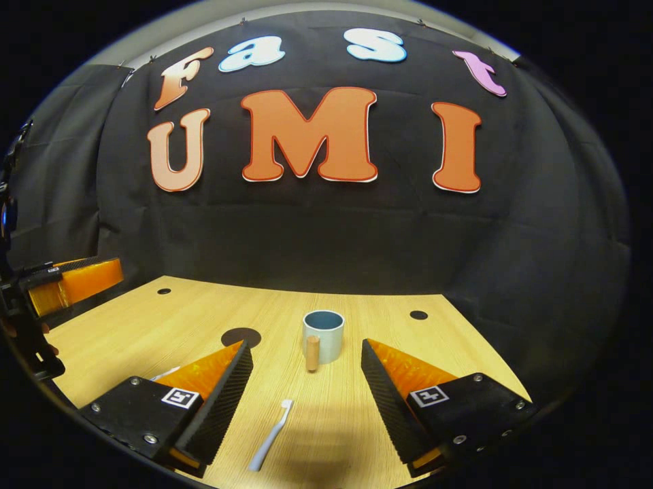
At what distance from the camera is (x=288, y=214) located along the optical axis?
661 millimetres

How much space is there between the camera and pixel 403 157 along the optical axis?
56.1 centimetres

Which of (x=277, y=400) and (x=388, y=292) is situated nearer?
(x=277, y=400)

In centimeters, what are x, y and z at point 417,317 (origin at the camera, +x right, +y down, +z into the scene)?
(27.5, 24.1, 57.4)

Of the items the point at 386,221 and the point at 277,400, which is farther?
the point at 386,221

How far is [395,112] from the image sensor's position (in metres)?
0.504

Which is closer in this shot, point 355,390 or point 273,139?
point 355,390

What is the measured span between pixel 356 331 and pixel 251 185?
1.873 ft

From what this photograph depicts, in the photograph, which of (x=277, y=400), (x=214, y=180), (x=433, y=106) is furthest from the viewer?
(x=214, y=180)

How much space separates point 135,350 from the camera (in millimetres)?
280

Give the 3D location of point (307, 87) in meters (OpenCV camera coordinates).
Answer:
(-0.040, -0.534, 0.488)

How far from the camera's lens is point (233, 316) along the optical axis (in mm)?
531

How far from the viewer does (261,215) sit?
0.670 meters

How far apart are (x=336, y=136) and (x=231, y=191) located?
38.4 centimetres

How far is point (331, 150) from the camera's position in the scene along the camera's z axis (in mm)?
569

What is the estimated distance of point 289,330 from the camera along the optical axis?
1.619 ft

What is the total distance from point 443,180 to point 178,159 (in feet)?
2.957

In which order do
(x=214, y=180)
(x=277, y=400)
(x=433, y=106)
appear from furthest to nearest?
(x=214, y=180), (x=433, y=106), (x=277, y=400)

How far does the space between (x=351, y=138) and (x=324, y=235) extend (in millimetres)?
344

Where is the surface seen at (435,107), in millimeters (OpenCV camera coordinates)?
(349, -473, 475)

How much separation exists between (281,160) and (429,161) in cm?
44.3

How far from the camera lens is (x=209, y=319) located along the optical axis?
19.49 inches

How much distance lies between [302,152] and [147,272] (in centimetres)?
94.0
